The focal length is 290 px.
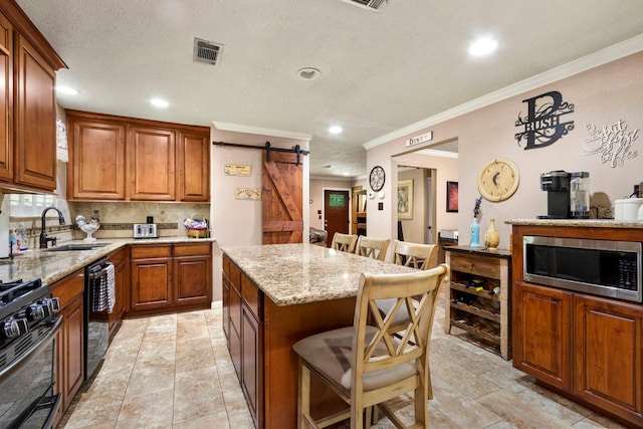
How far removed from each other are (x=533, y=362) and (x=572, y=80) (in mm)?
2212

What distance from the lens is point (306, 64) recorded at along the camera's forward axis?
7.72ft

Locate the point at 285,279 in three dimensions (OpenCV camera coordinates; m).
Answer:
(-0.17, 0.31, 1.40)

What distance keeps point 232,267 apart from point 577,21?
282cm

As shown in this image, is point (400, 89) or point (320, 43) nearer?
point (320, 43)

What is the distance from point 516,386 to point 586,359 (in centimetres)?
52

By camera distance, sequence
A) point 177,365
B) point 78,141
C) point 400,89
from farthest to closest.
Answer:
1. point 78,141
2. point 400,89
3. point 177,365

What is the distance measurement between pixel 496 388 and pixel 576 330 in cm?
66

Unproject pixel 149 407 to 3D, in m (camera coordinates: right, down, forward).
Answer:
(-1.09, 1.22, 1.86)

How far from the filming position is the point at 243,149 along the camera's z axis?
4.06 meters

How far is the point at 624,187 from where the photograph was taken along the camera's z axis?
2.10 metres

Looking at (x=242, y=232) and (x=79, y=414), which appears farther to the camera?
(x=242, y=232)

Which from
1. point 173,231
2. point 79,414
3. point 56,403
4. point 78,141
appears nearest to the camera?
point 56,403

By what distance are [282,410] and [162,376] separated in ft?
4.30

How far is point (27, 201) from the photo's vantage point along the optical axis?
2.65m

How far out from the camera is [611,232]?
1.70 m

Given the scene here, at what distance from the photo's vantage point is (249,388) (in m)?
1.71

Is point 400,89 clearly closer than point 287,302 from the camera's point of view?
No

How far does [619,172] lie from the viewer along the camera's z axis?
2.13m

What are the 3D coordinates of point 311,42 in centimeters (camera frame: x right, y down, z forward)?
(-7, -120, 206)

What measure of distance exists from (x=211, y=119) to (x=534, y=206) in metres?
3.65

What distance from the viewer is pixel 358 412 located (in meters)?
1.03

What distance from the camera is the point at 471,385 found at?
2.10 m
